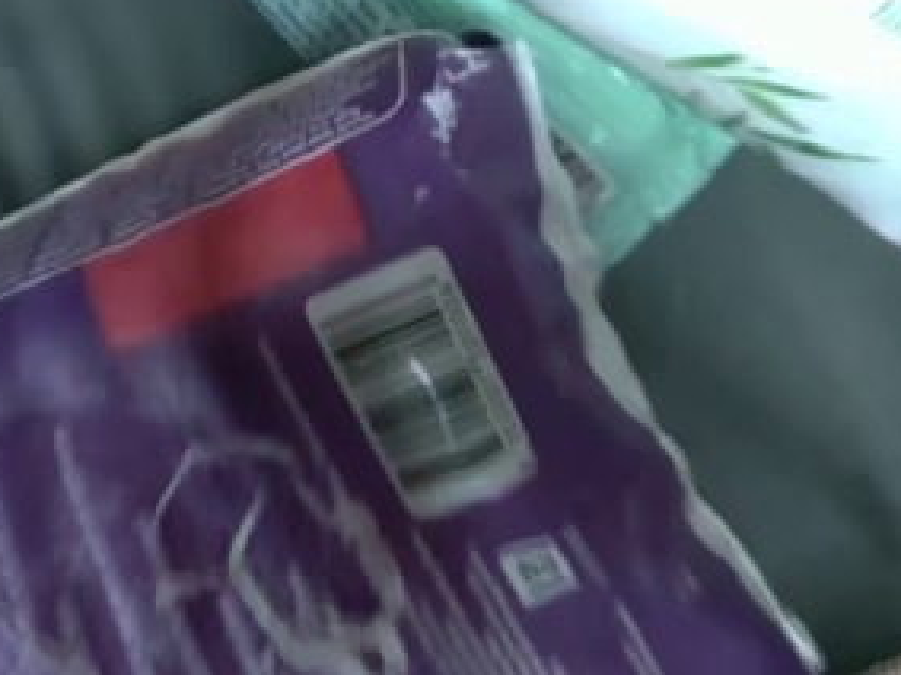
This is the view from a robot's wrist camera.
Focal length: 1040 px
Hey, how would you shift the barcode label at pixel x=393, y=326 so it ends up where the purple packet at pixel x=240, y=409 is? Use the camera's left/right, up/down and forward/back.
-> left 0.8 inches; down 0.4 inches; forward 0.0 inches
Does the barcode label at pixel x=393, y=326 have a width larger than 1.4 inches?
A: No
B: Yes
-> A: No
